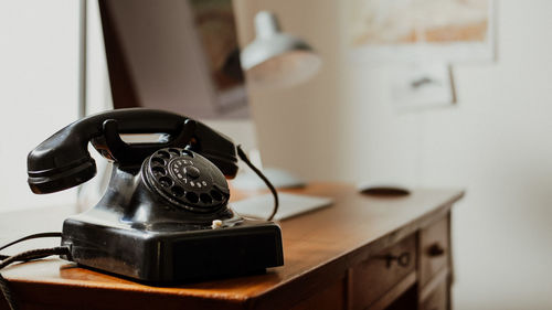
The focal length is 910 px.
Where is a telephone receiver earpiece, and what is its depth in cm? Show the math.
Pixel: (105, 137)
Edges: (28, 159), (226, 137)
Apparent span = sqrt((226 - 28)**2 + (159 - 137)**2) = 199 px
Physical span ~ 21.9 cm
Depth = focal length * physical span / apparent span = 910 * 21.9 / 199 = 100.1 cm
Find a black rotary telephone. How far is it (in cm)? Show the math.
Pixel: (154, 199)
Edges: (39, 146), (282, 260)
Apparent span = sqrt((282 - 39)**2 + (260 - 146)**2) = 268 px
Physical span ~ 28.4 cm
Depth = focal length * physical span / apparent span = 910 * 28.4 / 268 = 96.4 cm
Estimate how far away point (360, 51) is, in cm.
246.1
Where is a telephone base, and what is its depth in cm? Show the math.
Pixel: (174, 250)
Edges: (62, 244), (283, 255)
Apparent span = sqrt((283 - 62)**2 + (255 - 244)**2) = 221 px
Physical span ~ 22.5 cm
Depth = focal length * physical span / apparent span = 910 * 22.5 / 221 = 92.6 cm
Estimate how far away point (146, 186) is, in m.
0.954
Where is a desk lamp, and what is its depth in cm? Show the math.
Pixel: (275, 73)
Edges: (273, 183), (275, 15)
Apparent span = sqrt((275 - 273)**2 + (183 - 15)**2) = 168 px
Physical span ~ 35.7 cm
Depth = focal length * physical span / apparent span = 910 * 35.7 / 168 = 193.4 cm
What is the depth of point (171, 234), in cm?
90.2
